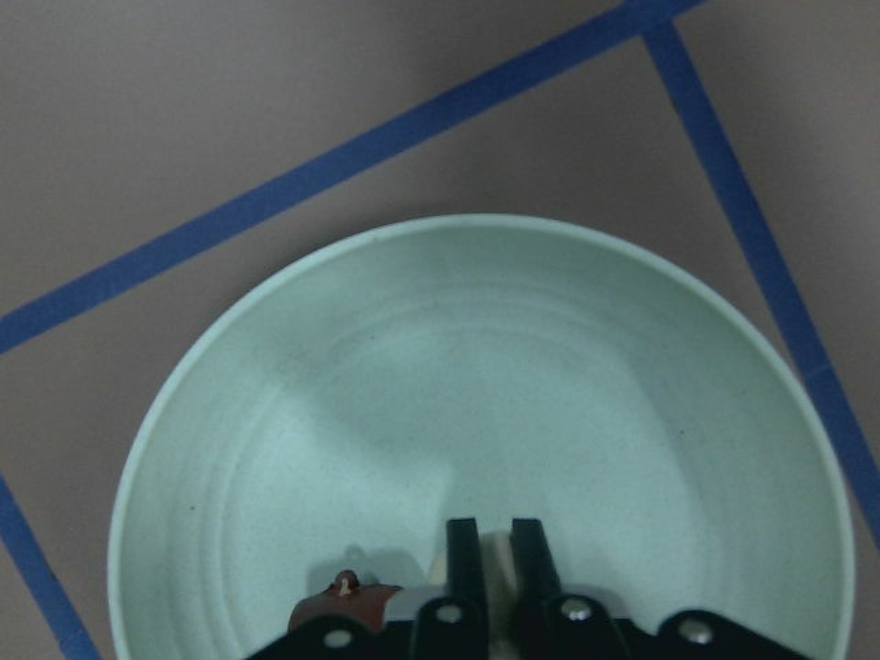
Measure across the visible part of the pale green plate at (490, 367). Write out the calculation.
True span ≈ 17.9 cm
Opposite edges: (137, 438), (825, 436)
Span in pixels = √((825 − 137)² + (438 − 436)²) = 688 px
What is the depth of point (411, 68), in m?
0.186
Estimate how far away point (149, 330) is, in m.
0.191
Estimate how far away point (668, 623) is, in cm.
10.9
